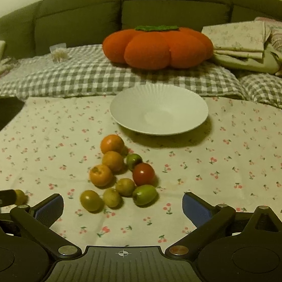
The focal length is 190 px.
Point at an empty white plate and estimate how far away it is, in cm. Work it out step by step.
Location: (159, 109)
Opposite edges: (109, 108), (208, 110)
Apparent size = sqrt((208 - 109)**2 + (110 - 108)**2) = 99 px
Physical size ~ 20.6 cm
Depth = focal length * physical size / apparent size = 190 * 20.6 / 99 = 39.5 cm
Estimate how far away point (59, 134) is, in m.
0.409
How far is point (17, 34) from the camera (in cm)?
94.5
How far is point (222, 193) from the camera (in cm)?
25.1
